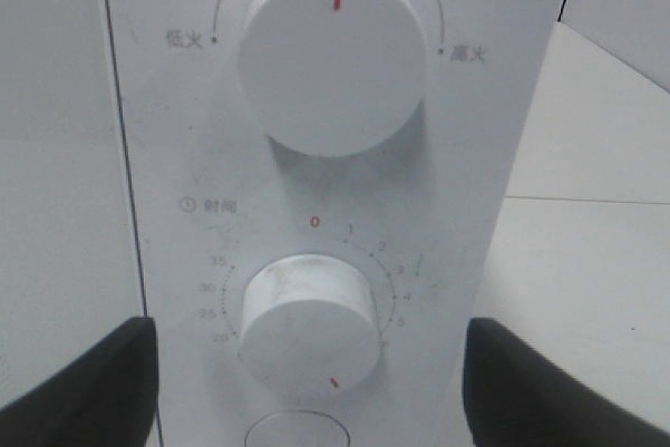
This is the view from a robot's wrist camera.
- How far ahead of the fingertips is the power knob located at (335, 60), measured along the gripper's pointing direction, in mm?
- Around 7 mm to go.
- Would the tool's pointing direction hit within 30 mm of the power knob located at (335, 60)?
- No.
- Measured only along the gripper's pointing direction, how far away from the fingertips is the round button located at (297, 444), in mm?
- Around 48 mm to go.
